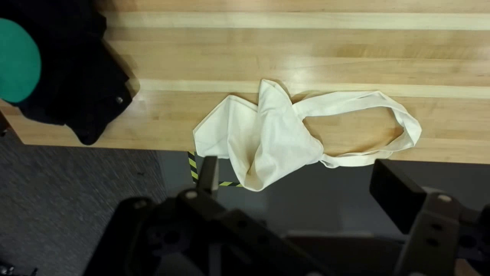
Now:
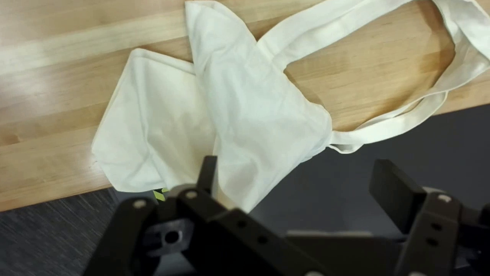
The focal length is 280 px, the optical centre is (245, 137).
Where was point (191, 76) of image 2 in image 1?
[254, 112]
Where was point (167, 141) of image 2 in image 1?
[234, 141]
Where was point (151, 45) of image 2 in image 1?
[239, 93]
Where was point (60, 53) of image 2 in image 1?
[194, 87]
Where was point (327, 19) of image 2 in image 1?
[332, 102]
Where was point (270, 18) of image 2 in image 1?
[302, 93]
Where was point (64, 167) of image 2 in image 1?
[175, 136]
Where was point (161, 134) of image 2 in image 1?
[233, 138]
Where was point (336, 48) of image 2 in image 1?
[335, 114]
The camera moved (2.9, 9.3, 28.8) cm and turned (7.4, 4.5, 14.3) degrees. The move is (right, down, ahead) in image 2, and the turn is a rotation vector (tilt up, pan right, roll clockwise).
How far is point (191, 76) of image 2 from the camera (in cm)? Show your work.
Match in image 1: (254, 112)
Lens distortion: small
With the camera's turn undone = (254, 112) rotated by (-7.4, -4.5, -14.3) degrees = (230, 149)
Shift in y = 149 - 76 = 73 px
Pixels from centre = 149 - 137 = 12 px
Depth = (focal length * move down - pixels from centre * move ahead) / shift = (280 * 9.3 - 12 * 28.8) / 73 = (2604 - 345.6) / 73 = 2258.4 / 73 = 30.9 cm
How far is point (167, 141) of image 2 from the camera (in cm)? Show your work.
Match in image 1: (234, 141)
Lens distortion: small
With the camera's turn undone = (234, 141) rotated by (-7.4, -4.5, -14.3) degrees = (218, 183)
Shift in x = 218 - 167 = 51 px
Pixels from centre = 218 - 245 = -27 px
Depth = (focal length * move right - pixels from centre * move ahead) / shift = (280 * 2.9 - (-27) * 28.8) / 51 = (812 - (-777.6)) / 51 = 1589.6 / 51 = 31.2 cm
